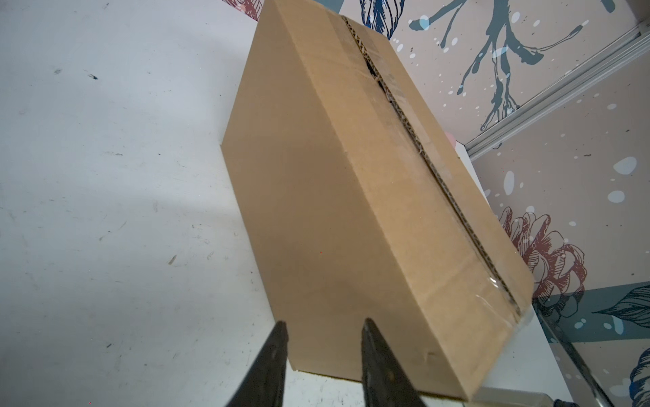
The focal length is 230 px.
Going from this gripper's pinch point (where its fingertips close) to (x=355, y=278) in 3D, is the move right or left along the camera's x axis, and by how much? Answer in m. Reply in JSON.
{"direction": "right", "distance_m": 0.018}

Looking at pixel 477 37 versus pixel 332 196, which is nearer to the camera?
pixel 332 196

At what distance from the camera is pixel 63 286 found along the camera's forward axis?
0.515ft

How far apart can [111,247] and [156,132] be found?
11.5 centimetres

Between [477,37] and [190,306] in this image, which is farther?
[477,37]

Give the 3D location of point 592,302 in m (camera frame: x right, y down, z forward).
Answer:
(0.553, 0.199, 0.468)

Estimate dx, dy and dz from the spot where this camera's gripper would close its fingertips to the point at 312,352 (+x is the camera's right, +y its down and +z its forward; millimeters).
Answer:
(-7, 55, 74)

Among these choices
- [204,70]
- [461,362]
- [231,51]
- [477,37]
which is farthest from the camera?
[477,37]

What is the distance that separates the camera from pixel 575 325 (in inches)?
18.98

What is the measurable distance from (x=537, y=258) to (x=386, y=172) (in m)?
0.67

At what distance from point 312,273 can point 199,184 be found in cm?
15.9

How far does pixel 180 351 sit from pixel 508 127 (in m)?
0.87

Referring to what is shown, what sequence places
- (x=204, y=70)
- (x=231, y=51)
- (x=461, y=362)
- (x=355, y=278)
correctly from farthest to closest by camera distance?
(x=231, y=51) → (x=204, y=70) → (x=355, y=278) → (x=461, y=362)

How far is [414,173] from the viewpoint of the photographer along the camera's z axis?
5.53 inches

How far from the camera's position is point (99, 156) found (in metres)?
0.20

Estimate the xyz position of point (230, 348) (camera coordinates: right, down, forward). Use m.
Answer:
(-0.078, 0.116, 0.190)

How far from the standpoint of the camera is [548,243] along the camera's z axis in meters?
0.55

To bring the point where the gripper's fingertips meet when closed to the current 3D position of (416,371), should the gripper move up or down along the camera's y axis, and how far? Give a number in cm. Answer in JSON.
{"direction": "down", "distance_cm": 2.0}

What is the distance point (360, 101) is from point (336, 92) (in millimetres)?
19

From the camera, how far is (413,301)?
0.10 m

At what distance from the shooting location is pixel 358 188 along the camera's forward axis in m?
0.11

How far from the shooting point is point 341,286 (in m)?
0.13

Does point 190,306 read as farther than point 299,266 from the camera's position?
Yes

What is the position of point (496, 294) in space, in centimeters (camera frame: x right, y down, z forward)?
(9.6, 5.0, 12.6)

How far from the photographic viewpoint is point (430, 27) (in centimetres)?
48.6

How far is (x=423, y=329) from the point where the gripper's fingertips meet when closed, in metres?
0.04

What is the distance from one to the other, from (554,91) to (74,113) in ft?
3.02
